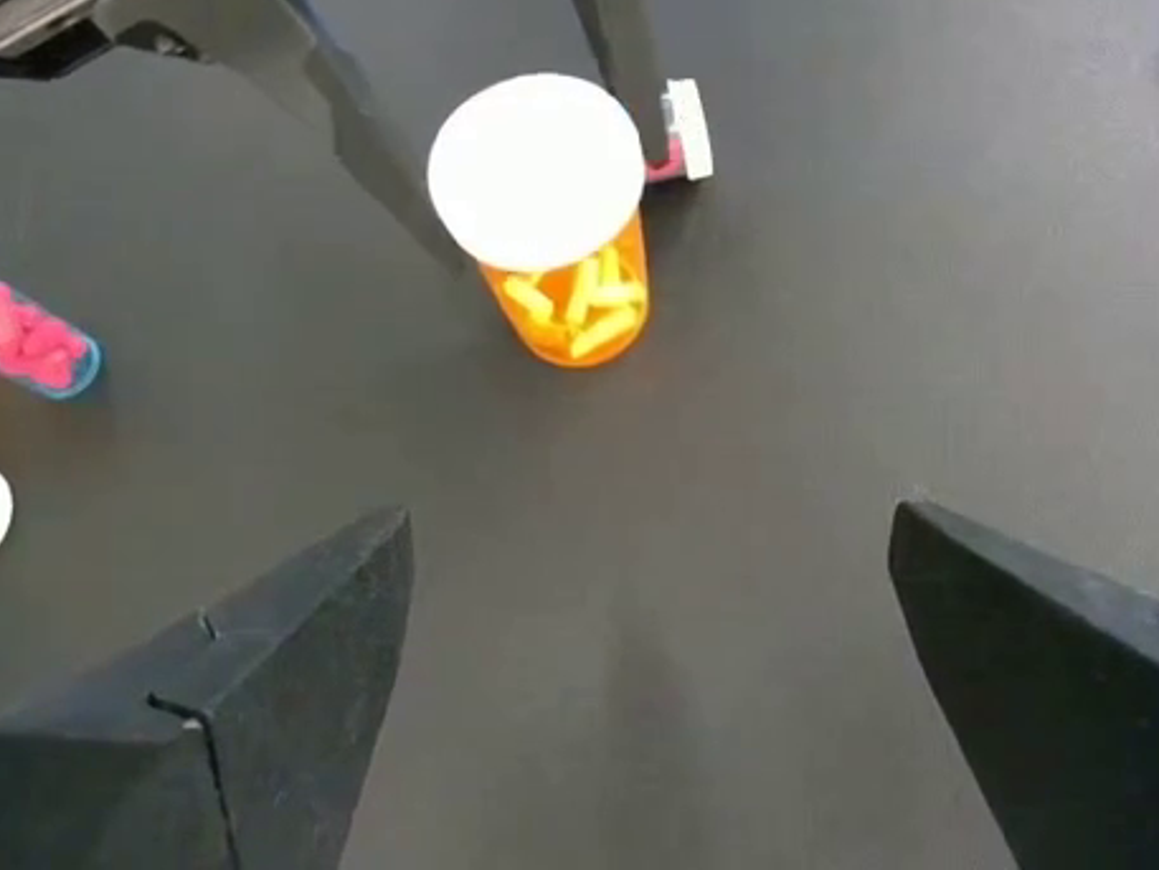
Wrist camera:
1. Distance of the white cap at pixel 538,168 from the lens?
17.1 centimeters
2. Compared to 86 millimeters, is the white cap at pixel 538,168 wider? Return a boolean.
false
